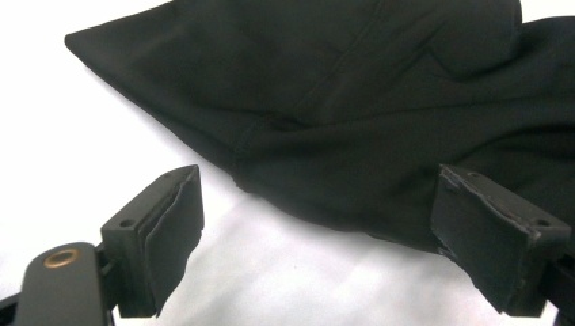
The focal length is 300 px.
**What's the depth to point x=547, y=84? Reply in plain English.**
I'd estimate 16.8 centimeters.

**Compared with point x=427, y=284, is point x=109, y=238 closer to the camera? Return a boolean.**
true

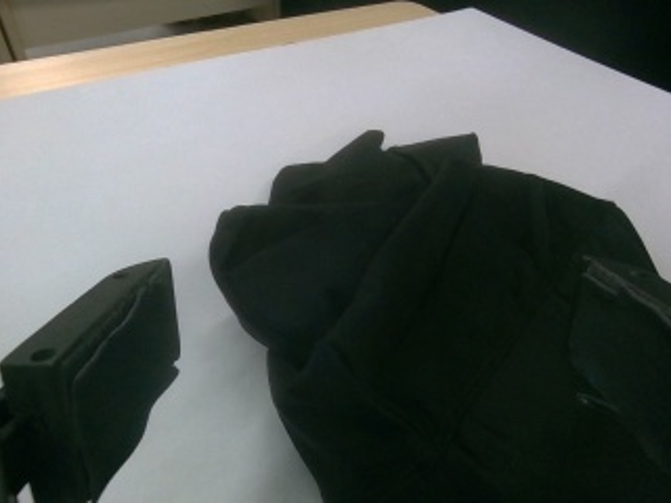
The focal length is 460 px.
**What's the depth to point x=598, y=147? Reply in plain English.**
I'd estimate 35.8 centimeters.

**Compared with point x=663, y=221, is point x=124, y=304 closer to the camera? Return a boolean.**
true

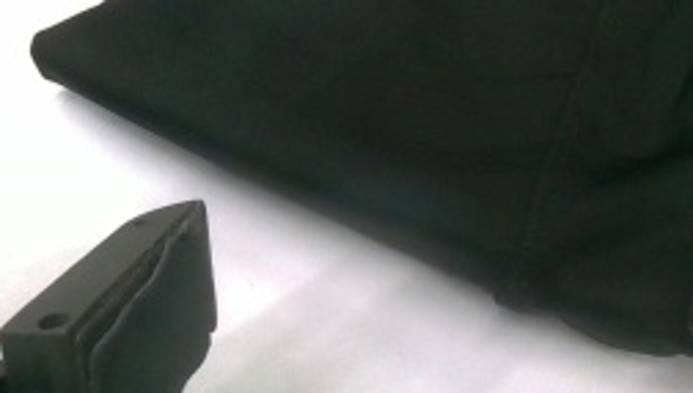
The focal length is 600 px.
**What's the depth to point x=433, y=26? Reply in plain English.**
I'd estimate 16.8 centimeters.

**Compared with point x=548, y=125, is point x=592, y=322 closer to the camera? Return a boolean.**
true

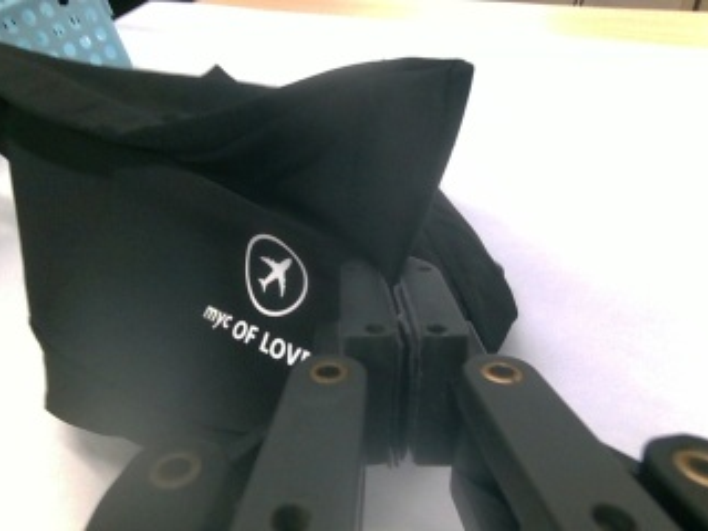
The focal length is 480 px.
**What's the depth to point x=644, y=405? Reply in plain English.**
I'd estimate 14.9 centimeters.

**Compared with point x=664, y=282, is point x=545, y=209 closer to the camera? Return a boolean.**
false

